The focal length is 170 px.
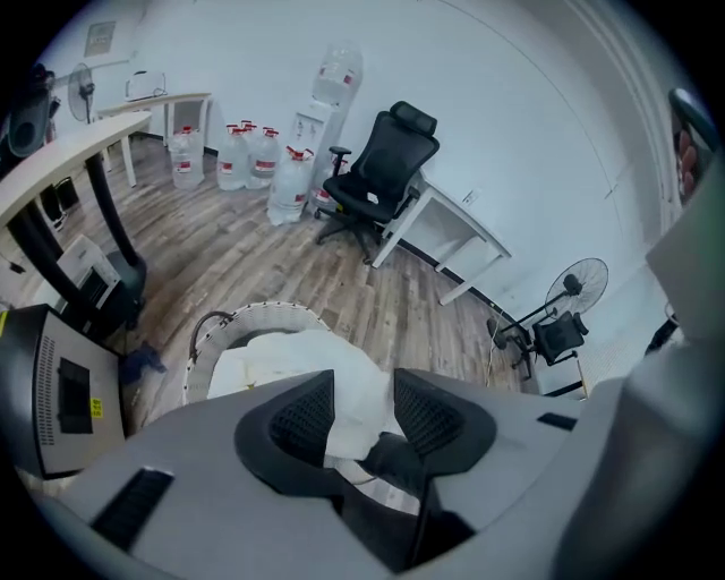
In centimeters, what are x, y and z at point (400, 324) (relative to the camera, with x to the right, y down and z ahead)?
(28.6, 29.5, 122.9)

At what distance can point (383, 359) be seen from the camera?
1015mm

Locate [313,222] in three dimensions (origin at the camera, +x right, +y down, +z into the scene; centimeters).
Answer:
(-45.3, -58.2, 151.2)

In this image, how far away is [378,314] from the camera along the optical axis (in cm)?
120.6

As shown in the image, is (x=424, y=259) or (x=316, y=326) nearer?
(x=316, y=326)

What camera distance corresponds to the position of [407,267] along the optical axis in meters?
1.696

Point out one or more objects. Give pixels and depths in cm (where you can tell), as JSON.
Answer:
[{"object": "wicker basket", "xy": [262, 312], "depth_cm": 51.2}, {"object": "water bottles", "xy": [242, 158]}]

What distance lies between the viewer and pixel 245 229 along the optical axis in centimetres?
115.3

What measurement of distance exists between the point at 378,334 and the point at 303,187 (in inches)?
48.29

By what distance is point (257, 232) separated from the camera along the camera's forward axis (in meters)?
1.186

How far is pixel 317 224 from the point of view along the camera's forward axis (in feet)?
4.980

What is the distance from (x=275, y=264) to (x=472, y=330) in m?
1.900

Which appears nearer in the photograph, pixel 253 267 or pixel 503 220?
pixel 253 267

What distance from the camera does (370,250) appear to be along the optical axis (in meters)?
1.606

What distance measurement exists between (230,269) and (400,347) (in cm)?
124.3

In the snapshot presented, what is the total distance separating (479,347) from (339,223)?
1.879 metres

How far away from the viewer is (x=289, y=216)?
1.330m

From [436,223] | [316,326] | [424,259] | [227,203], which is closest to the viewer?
[316,326]
